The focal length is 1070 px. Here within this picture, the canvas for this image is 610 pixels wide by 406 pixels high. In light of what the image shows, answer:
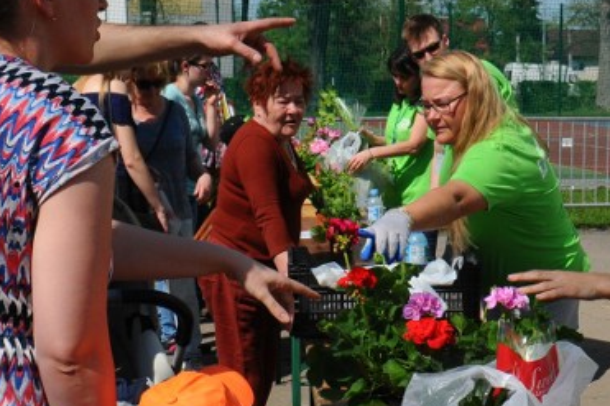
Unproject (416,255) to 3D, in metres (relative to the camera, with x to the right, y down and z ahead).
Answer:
(0.36, 0.17, 3.40)

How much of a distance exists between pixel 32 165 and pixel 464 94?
2311mm

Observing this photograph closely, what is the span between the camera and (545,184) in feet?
11.5

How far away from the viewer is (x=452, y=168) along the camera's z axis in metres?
3.82

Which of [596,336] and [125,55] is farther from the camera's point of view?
[596,336]

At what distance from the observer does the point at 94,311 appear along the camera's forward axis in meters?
1.59

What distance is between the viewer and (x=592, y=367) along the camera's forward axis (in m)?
2.16

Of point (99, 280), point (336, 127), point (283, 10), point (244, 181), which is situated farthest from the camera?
point (283, 10)

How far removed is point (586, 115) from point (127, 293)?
1087 cm

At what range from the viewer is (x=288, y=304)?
2.41 meters

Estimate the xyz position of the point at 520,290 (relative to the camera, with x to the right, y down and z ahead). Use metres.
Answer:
(0.47, 0.19, 2.27)

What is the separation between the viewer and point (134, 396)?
3011mm

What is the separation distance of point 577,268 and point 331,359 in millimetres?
1509

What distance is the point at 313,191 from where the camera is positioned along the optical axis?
529 cm

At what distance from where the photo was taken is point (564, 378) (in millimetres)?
2102

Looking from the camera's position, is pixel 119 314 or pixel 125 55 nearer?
pixel 125 55

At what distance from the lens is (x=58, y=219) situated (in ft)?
5.11

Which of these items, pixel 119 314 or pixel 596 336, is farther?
pixel 596 336

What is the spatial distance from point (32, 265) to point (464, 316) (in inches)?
55.7

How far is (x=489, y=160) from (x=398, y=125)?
281 centimetres

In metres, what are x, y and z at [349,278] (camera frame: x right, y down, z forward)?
(0.11, 0.19, 2.69)

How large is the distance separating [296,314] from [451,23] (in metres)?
9.65

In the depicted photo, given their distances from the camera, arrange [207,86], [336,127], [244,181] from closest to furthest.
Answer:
1. [244,181]
2. [336,127]
3. [207,86]
